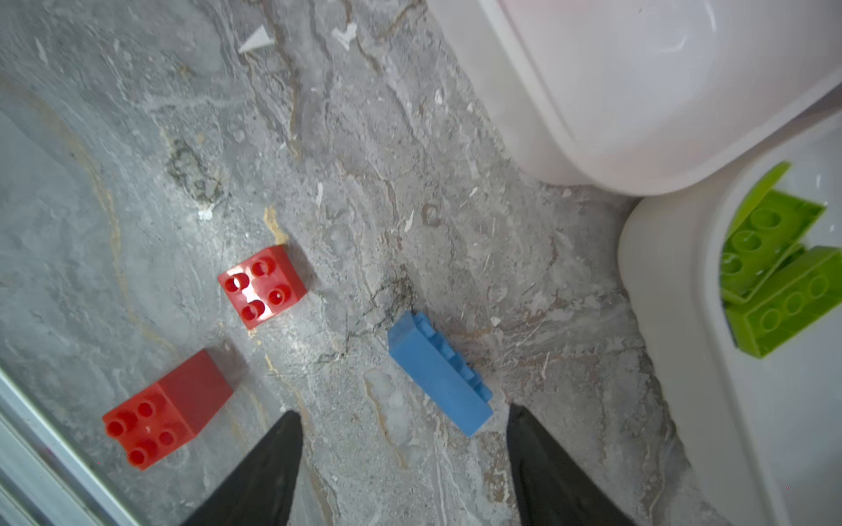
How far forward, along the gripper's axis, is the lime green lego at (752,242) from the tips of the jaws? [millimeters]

91 mm

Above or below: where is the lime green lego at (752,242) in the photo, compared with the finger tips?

above

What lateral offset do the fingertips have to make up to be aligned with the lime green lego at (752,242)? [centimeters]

right: 19.4 cm

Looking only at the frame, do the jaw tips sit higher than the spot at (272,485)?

yes

